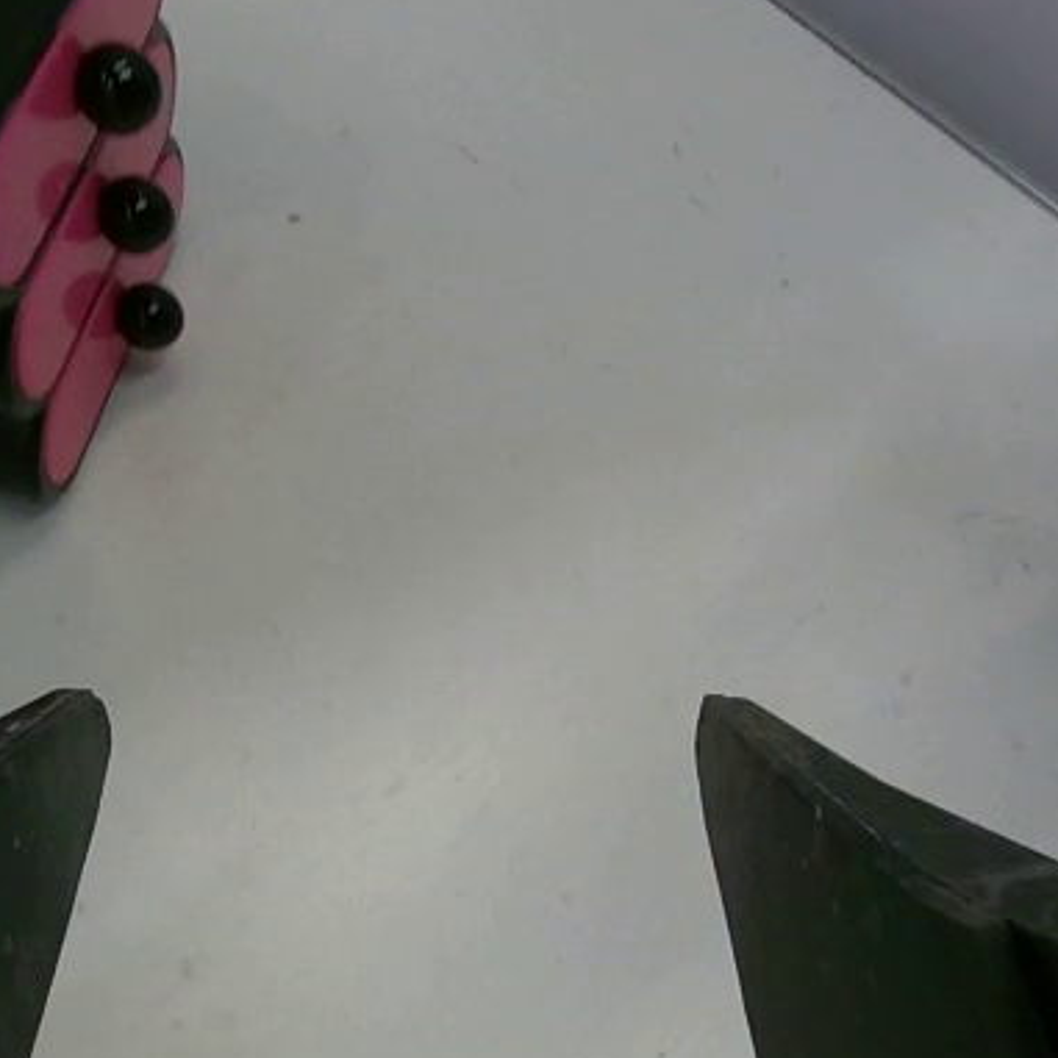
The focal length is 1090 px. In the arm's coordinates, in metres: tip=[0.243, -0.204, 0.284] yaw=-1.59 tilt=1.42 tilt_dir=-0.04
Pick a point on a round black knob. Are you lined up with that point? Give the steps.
Round black knob: at (118, 87)
Where the gripper would land if lowered vertically: (301, 1032)
Offset right in the image ≈ -0.090 m
Offset up in the image ≈ 0.278 m
Image right, in the arm's axes = (cos(yaw), sin(yaw)) = (cos(-1.59), sin(-1.59)) = (-0.019, -1.000)
Image up, in the arm's axes = (-sin(yaw), cos(yaw)) = (1.000, -0.019)
Move = offset right * image right + offset up * image up = -0.090 * (-0.019, -1.000) + 0.278 * (1.000, -0.019) = (0.280, 0.085) m
New position = tip + move = (0.243, -0.204) + (0.280, 0.085) = (0.523, -0.119) m
Length of the move = sqrt(0.280^2 + 0.085^2) = 0.293 m
Lined up (within 0.02 m)? 0.293 >= 0.02, so no
